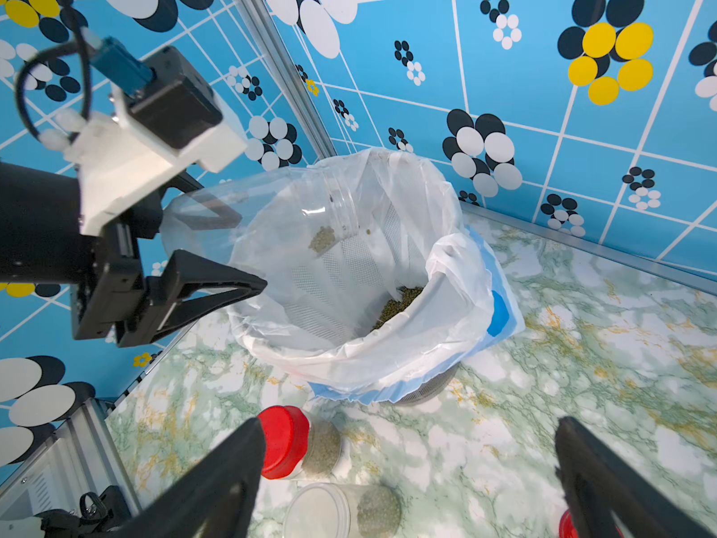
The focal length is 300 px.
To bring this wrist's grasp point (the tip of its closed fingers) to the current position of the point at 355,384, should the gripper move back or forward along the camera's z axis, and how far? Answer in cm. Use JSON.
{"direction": "forward", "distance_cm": 16.5}

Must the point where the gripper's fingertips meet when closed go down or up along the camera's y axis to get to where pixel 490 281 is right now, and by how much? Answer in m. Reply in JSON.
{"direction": "up", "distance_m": 0.039}

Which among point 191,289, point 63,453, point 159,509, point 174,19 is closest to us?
point 159,509

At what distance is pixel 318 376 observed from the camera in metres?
0.252

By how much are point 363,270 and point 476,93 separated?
31.4cm

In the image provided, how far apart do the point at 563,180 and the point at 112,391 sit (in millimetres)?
965

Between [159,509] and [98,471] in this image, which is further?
[98,471]

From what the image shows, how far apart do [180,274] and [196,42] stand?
1.842 ft

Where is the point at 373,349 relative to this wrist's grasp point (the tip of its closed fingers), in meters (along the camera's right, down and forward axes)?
(-0.002, 0.008, 0.133)

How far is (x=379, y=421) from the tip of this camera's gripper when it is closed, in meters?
0.389

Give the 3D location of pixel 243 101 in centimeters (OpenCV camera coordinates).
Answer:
(-23.5, -32.7, 66.4)

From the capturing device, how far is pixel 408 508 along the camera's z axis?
38.0 cm

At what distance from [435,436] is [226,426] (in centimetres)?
34.7

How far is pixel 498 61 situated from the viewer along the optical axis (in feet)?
1.286

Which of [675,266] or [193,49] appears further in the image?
[193,49]

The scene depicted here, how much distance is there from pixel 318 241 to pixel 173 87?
0.828ft

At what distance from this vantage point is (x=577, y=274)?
1.472 ft

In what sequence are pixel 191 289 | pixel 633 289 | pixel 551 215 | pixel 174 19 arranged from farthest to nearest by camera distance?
pixel 174 19 → pixel 551 215 → pixel 633 289 → pixel 191 289

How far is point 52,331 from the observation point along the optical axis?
2.019 ft

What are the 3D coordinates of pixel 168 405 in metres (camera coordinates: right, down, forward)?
(-0.336, 0.230, 0.604)

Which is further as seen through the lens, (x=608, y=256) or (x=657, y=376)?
(x=608, y=256)

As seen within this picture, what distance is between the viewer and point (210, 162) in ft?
0.593

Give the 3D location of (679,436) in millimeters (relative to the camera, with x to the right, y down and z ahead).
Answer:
(382, 189, 308)

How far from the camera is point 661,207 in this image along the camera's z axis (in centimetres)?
37.0

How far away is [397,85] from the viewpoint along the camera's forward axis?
53.4 cm

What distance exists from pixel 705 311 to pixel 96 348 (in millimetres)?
1042

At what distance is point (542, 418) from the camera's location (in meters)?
0.371
